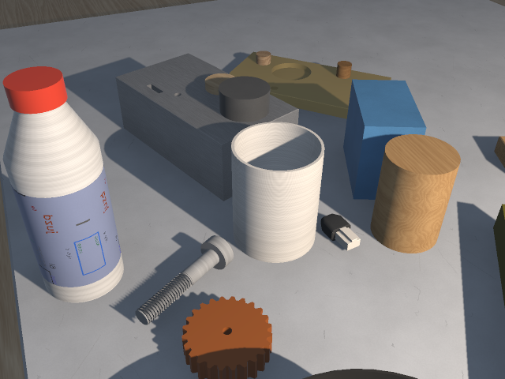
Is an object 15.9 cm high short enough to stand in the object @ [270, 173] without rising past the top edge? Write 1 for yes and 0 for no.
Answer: 0
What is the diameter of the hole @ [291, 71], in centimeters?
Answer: about 4.6 cm
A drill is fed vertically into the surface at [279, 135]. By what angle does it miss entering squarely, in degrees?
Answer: about 90°
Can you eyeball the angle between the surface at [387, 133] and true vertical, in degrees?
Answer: about 0°
